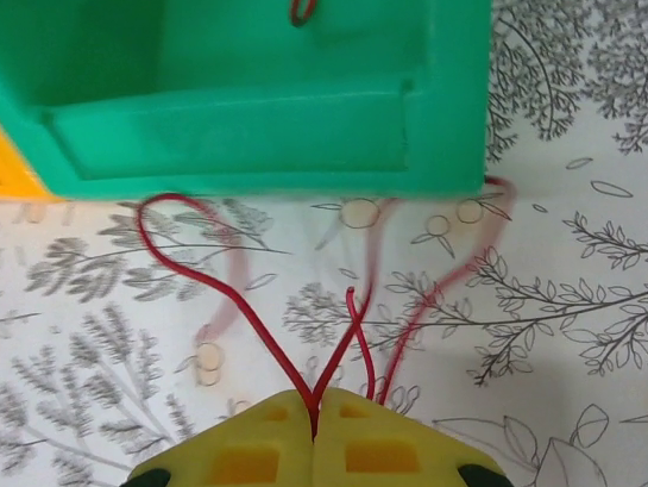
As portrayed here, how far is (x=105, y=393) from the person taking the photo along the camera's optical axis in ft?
0.52

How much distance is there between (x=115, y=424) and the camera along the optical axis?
15.7 centimetres

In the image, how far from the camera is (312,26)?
14.4 cm

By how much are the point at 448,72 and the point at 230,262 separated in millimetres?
92

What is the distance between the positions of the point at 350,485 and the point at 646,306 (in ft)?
0.29

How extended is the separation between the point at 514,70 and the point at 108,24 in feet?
0.39

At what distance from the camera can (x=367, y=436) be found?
72 mm

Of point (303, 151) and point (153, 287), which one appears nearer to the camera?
point (303, 151)

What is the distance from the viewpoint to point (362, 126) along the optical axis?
0.315 feet

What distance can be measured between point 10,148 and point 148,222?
4.8 centimetres

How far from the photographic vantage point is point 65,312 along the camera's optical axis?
0.17m

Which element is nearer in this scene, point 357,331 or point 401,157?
point 401,157

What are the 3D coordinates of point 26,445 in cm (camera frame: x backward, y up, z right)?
(-16.9, -7.6, -11.2)

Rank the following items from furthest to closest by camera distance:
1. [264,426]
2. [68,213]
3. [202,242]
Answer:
[68,213] → [202,242] → [264,426]

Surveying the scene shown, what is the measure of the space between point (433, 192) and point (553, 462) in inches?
2.81

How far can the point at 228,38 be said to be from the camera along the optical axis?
153mm

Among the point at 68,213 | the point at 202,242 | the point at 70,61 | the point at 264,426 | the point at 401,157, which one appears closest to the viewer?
the point at 264,426

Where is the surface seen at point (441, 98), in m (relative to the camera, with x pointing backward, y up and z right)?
(-0.084, 0.026, 0.021)

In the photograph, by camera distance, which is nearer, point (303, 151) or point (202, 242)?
point (303, 151)

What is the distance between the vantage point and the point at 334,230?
0.14 meters

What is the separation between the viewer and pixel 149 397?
0.503 ft

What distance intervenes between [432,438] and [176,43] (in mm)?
150

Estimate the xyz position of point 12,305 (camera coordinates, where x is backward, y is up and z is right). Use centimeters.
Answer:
(-18.0, -2.5, -12.4)
